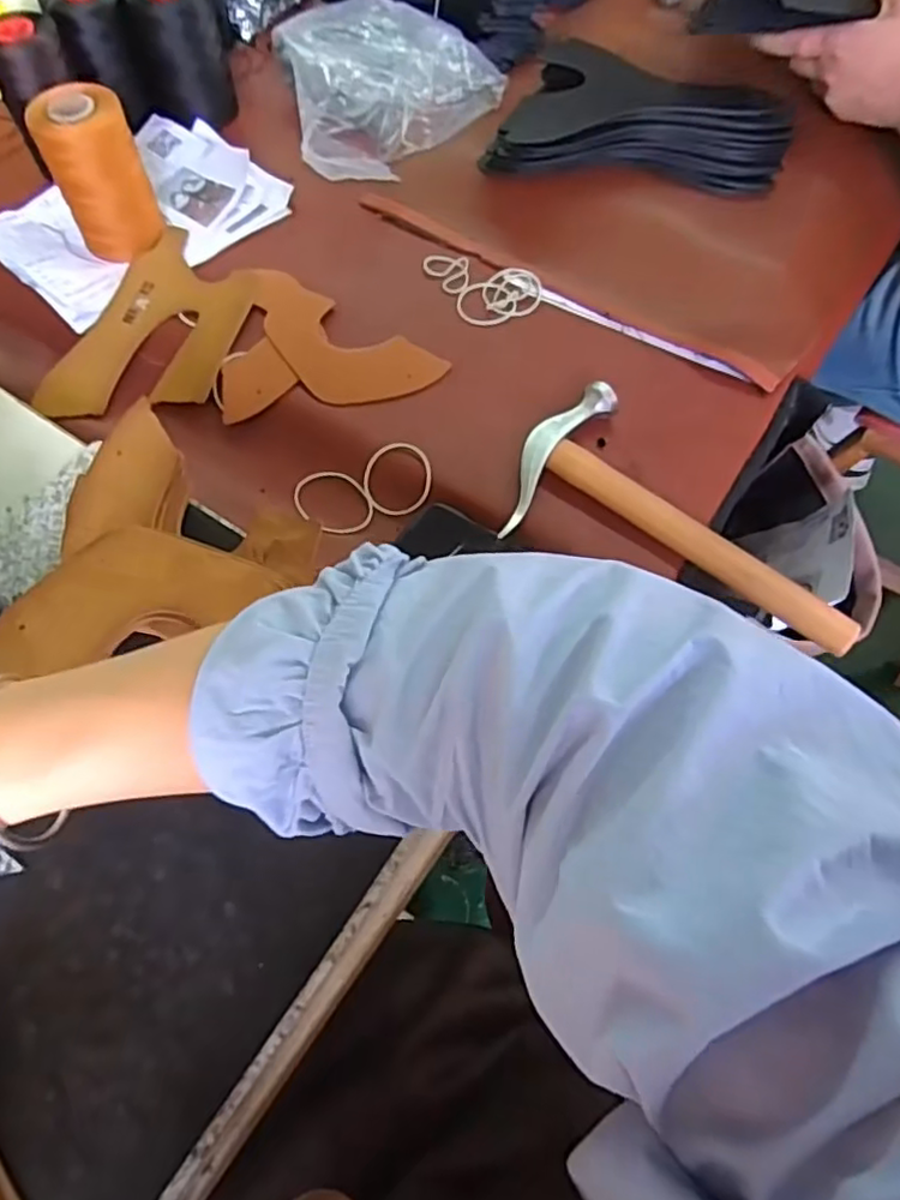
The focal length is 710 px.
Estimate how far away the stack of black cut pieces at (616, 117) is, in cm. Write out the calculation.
Endpoints: (515, 107), (793, 133)
True span ≈ 22.6 cm
Span in the image = √((793 - 515)² + (133 - 107)²) = 279 px
Depth = focal length × true span / span in the image = 710 × 22.6 / 279 = 57.5 cm
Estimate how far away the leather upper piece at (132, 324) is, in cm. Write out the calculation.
Endpoints: (182, 232), (43, 416)
True span ≈ 18.0 cm
Span in the image = √((182 - 43)² + (416 - 232)²) = 231 px
Depth = focal length × true span / span in the image = 710 × 18.0 / 231 = 55.3 cm
